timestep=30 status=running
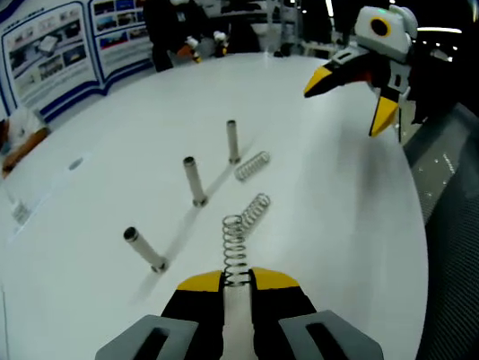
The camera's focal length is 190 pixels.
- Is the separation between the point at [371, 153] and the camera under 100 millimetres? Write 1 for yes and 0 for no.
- 0
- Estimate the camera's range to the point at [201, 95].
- Roughly 486 millimetres
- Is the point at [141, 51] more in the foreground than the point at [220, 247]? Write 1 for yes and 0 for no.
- 0
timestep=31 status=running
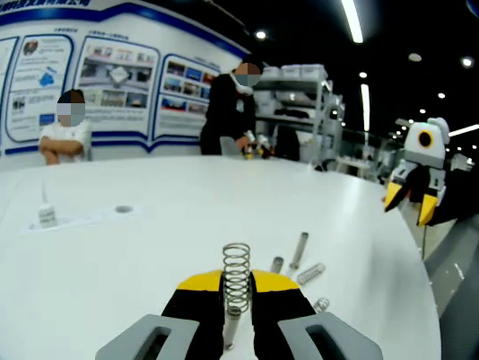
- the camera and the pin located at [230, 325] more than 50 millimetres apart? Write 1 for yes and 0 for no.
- 1
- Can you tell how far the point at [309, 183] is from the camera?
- Roughly 854 millimetres
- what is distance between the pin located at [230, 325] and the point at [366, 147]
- Roughly 6149 millimetres
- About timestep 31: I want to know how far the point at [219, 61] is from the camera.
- Roughly 2445 millimetres
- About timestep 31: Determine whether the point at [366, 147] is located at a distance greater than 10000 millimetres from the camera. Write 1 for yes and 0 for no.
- 0
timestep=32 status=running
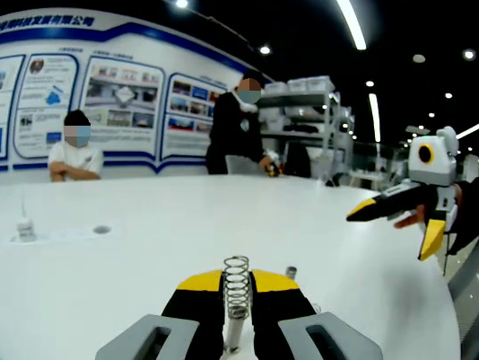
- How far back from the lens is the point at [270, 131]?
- Roughly 2547 millimetres
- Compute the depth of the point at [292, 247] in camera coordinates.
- Roughly 338 millimetres
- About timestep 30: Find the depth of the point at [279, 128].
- Roughly 318 millimetres
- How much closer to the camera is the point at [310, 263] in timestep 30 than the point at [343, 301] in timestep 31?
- 34 millimetres
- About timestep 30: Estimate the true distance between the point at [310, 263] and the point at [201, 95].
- Roughly 487 millimetres
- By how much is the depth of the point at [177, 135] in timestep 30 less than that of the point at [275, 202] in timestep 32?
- 349 millimetres
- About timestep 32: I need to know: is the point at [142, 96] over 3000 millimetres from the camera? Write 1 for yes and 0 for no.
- 0
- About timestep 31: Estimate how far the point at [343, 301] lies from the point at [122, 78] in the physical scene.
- Roughly 2253 millimetres
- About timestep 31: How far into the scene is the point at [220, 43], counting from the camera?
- Roughly 2349 millimetres
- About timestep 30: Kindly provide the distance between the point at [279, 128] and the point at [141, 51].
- Roughly 2409 millimetres
